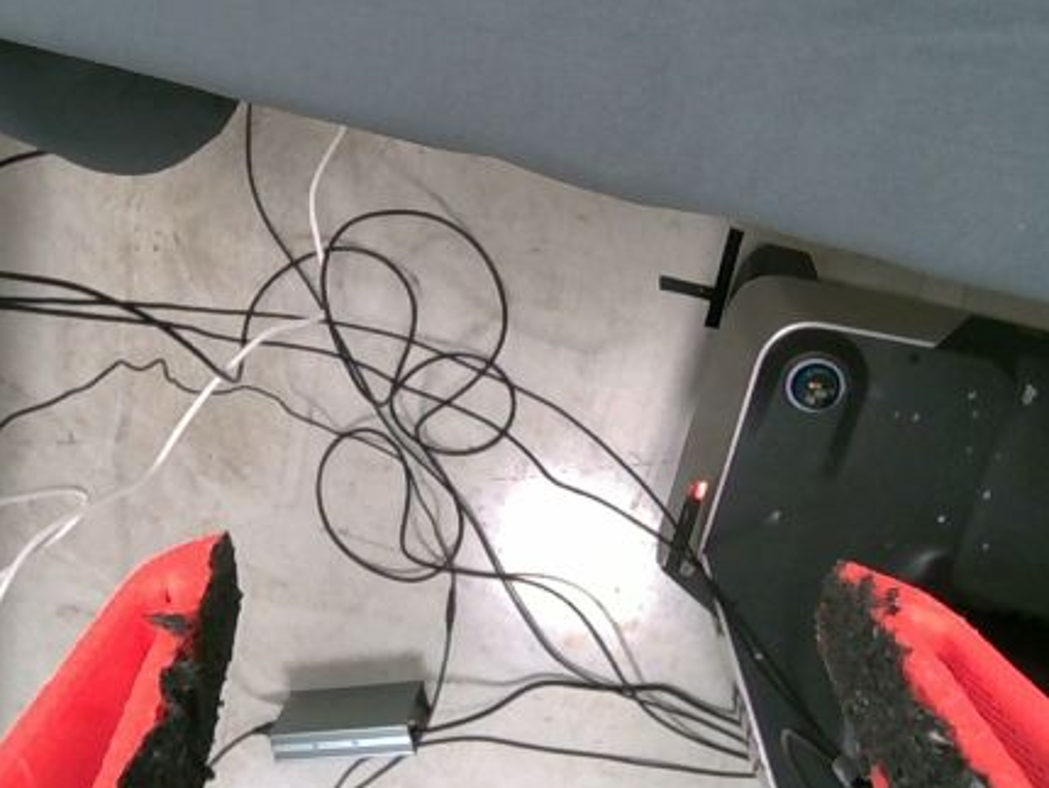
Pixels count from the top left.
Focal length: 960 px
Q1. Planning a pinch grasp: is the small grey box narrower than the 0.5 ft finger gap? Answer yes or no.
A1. yes

